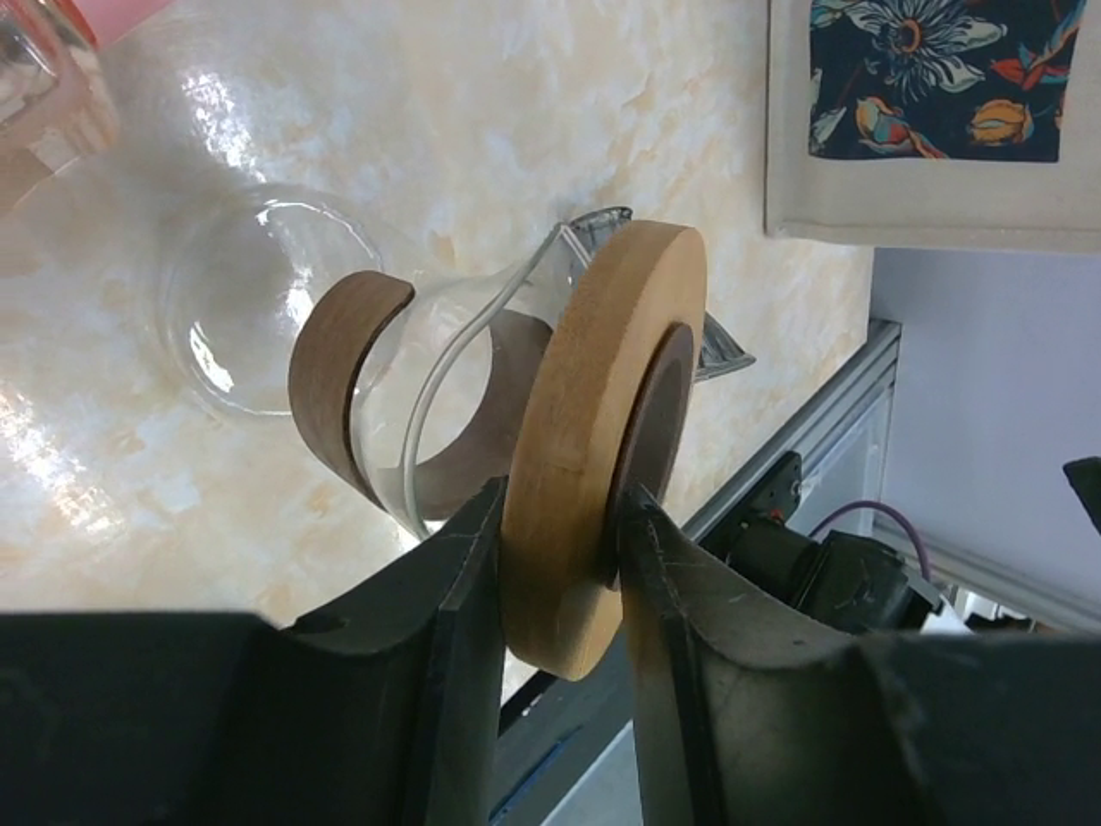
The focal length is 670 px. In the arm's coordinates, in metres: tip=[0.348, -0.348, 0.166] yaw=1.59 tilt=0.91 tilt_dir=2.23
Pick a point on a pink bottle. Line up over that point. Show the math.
Pink bottle: at (59, 119)
Going straight down, the gripper lands at: (281, 363)
Offset right in the image ≈ -0.058 m
Offset up in the image ≈ 0.081 m
Image right, in the arm's axes = (cos(yaw), sin(yaw)) = (cos(1.59), sin(1.59)) = (-0.019, 1.000)
Image up, in the arm's axes = (-sin(yaw), cos(yaw)) = (-1.000, -0.019)
Move = offset right × image right + offset up × image up = -0.058 × (-0.019, 1.000) + 0.081 × (-1.000, -0.019) = (-0.080, -0.060) m
Target = tip + move = (0.348, -0.348) + (-0.080, -0.060) = (0.268, -0.408) m
Length of the move = √((-0.080)² + (-0.060)²) = 0.100 m
Already lined up (within 0.02 m)? 0.100 ≥ 0.02, so no
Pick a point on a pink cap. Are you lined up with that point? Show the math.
Pink cap: at (116, 24)
Going straight down, the gripper lands at: (281, 363)
Offset right in the image ≈ -0.041 m
Offset up in the image ≈ 0.102 m
Image right, in the arm's axes = (cos(yaw), sin(yaw)) = (cos(1.59), sin(1.59)) = (-0.019, 1.000)
Image up, in the arm's axes = (-sin(yaw), cos(yaw)) = (-1.000, -0.019)
Move = offset right × image right + offset up × image up = -0.041 × (-0.019, 1.000) + 0.102 × (-1.000, -0.019) = (-0.101, -0.043) m
Target = tip + move = (0.348, -0.348) + (-0.101, -0.043) = (0.247, -0.391) m
Length of the move = √((-0.101)² + (-0.043)²) = 0.110 m
Lined up (within 0.02 m)? 0.110 ≥ 0.02, so no
